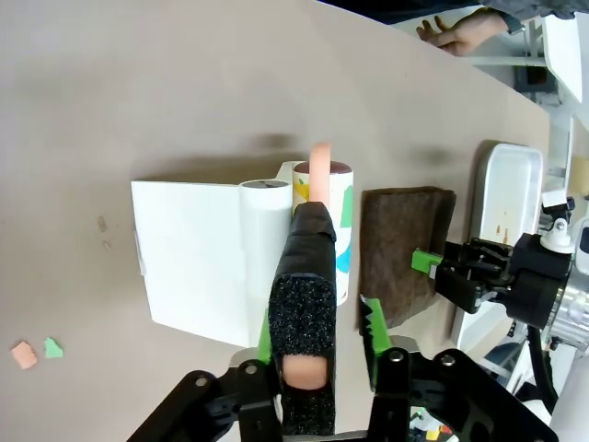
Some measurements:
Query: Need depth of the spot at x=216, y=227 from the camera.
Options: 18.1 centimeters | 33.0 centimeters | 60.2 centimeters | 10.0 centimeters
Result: 18.1 centimeters
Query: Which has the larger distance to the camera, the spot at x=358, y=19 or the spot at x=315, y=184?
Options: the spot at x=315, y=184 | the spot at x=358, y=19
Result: the spot at x=358, y=19
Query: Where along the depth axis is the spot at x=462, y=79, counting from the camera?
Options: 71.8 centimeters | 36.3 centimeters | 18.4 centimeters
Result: 36.3 centimeters
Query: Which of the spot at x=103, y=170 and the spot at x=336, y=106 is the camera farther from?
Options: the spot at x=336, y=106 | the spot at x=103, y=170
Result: the spot at x=336, y=106
